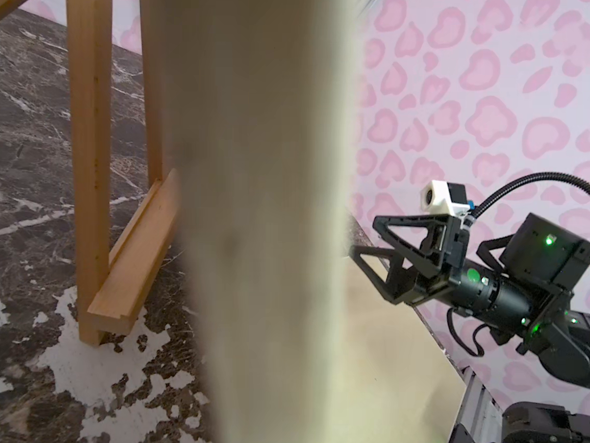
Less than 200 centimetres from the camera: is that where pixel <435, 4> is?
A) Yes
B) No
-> A
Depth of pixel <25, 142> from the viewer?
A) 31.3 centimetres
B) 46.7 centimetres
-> A
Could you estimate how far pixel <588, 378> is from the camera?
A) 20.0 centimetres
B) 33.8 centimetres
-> B
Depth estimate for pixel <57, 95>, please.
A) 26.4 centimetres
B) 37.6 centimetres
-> B
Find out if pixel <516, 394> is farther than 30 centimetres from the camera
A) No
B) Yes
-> B
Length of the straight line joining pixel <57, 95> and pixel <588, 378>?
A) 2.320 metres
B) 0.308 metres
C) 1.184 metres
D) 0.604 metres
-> D
